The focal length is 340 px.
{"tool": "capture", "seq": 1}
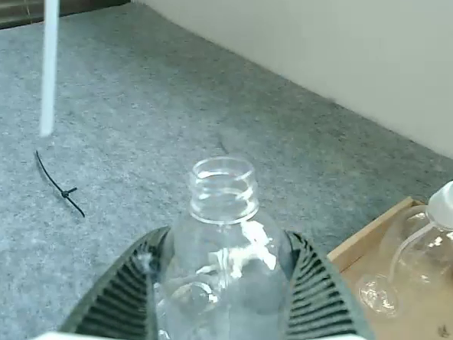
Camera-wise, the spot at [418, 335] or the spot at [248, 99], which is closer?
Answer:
spot at [418, 335]
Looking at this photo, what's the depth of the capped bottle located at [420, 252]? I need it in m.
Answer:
0.213
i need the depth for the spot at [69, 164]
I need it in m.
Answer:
0.348
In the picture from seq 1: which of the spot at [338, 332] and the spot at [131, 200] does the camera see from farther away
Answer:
spot at [131, 200]
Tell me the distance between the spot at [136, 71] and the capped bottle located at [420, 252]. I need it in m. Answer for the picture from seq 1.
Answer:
0.422
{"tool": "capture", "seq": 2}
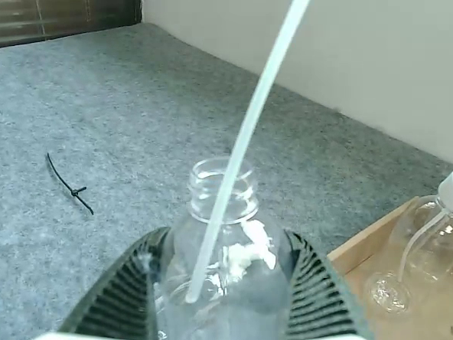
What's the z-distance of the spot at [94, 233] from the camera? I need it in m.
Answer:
0.287
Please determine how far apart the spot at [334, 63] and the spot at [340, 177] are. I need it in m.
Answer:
0.184
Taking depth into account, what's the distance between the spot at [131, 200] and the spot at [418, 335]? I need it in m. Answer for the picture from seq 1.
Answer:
0.255
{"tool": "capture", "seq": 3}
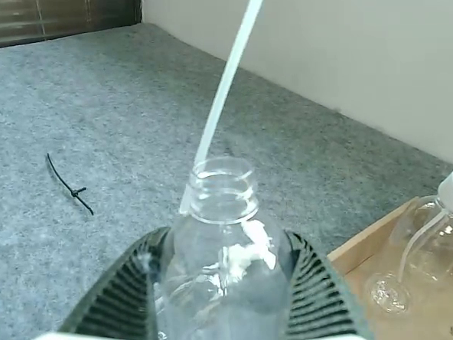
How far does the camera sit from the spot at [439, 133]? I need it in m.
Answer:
0.410
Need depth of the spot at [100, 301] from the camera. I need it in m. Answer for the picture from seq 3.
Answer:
0.086
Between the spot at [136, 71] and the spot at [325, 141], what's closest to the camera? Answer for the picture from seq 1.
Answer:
spot at [325, 141]
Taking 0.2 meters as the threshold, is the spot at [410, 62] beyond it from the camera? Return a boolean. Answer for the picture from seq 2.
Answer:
True
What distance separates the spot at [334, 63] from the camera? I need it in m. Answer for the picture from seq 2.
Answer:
0.467
